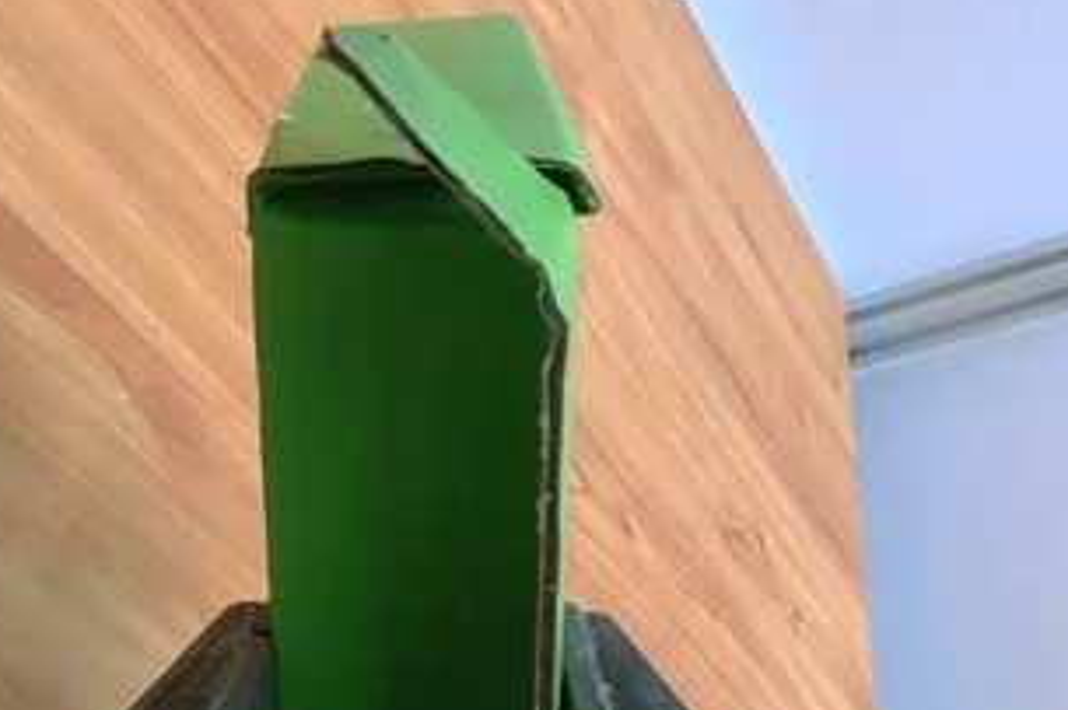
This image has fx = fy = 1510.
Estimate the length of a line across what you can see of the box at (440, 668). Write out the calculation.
Real size ≈ 2.3 cm
Edges: (278, 668), (558, 668)
Size in the image = 558 − 278 = 280 px
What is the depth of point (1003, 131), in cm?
79.0
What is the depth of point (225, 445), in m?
0.307
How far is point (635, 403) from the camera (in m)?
0.518
